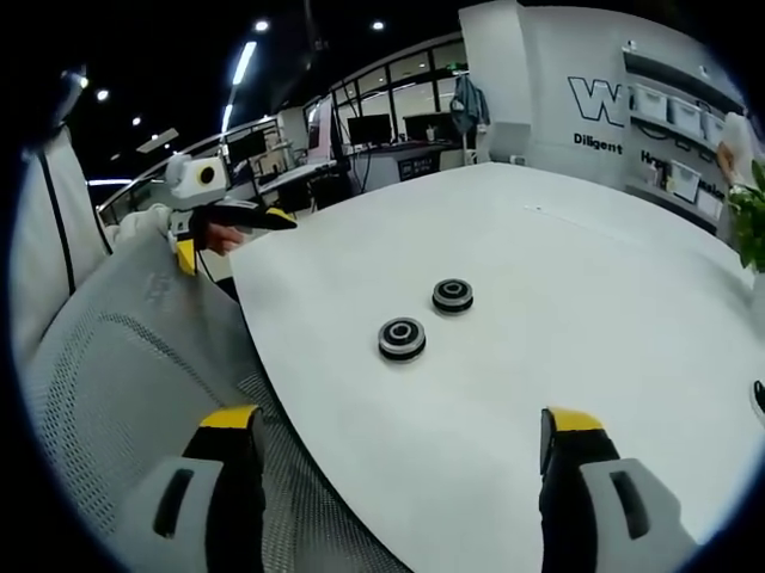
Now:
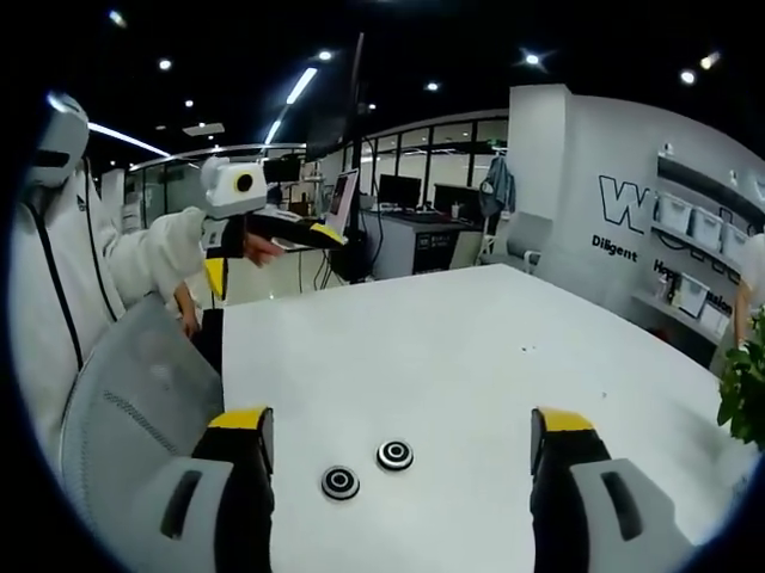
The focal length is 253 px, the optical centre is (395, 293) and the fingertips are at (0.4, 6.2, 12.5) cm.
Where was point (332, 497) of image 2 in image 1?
[396, 356]
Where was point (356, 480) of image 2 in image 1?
[421, 330]
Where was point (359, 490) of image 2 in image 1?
[424, 342]
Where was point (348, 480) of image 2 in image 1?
[411, 330]
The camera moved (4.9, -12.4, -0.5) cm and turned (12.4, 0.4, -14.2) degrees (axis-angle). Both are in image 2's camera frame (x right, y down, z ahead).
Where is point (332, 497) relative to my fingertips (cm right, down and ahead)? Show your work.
In image 1: (396, 356)
Lens distortion: too large to triangulate
Depth: about 20.6 cm
Right of the camera: about -6.9 cm
Down from the camera: about 22.6 cm
From the fingertips = (right, down, depth) - fingertips = (-6.9, 22.6, 20.6) - (0.4, 6.2, 12.5) = (-7.3, 16.4, 8.1) cm
Would closing now pinch that exact spot? no
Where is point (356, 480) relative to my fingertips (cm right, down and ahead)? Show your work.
In image 1: (421, 330)
Lens distortion: too large to triangulate
Depth: about 22.3 cm
Right of the camera: about -4.3 cm
Down from the camera: about 20.8 cm
From the fingertips = (right, down, depth) - fingertips = (-4.3, 20.8, 22.3) - (0.4, 6.2, 12.5) = (-4.7, 14.6, 9.8) cm
Would closing now pinch that exact spot? no
